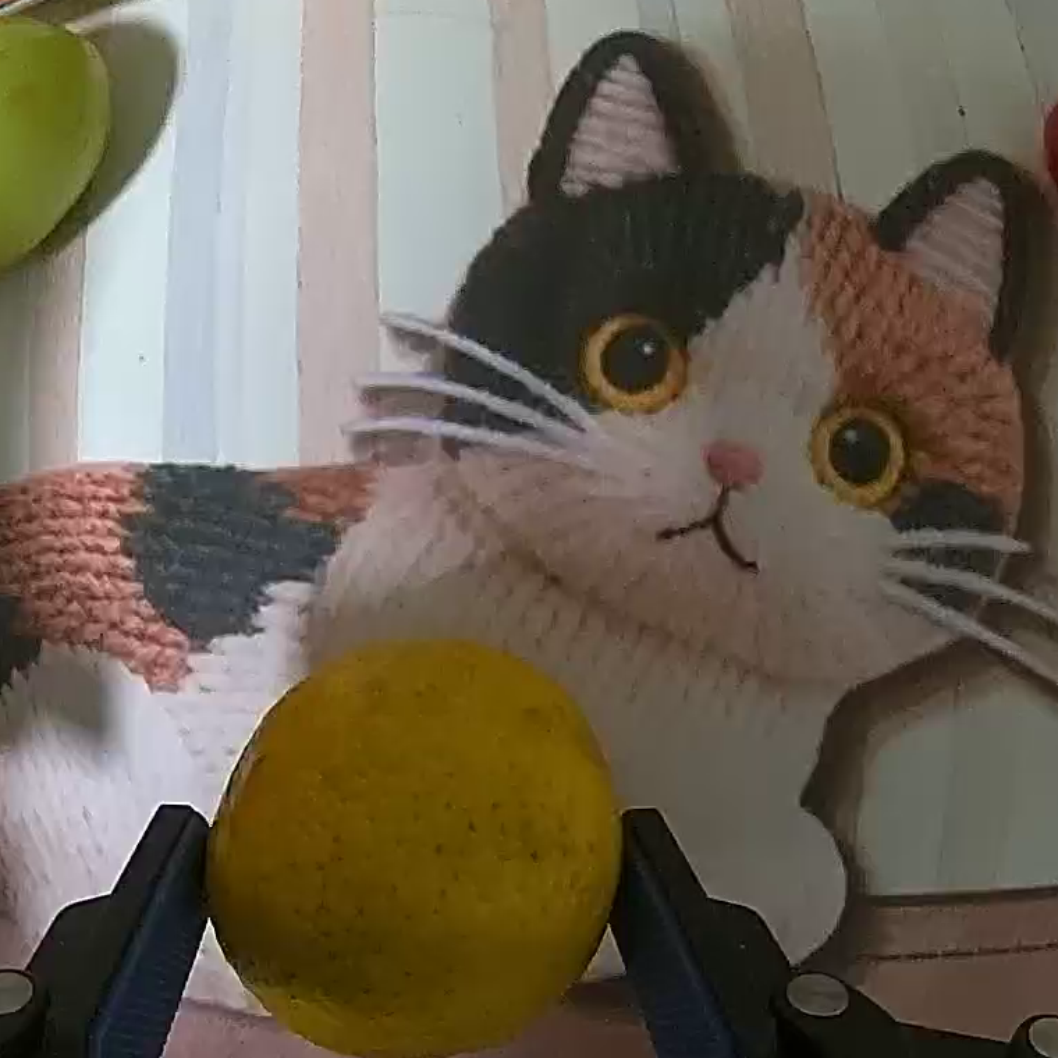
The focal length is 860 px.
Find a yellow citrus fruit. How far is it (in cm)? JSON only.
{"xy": [411, 848], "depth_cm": 9.4}
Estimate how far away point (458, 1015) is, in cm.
9.6
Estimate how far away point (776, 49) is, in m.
0.12
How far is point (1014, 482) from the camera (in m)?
0.11
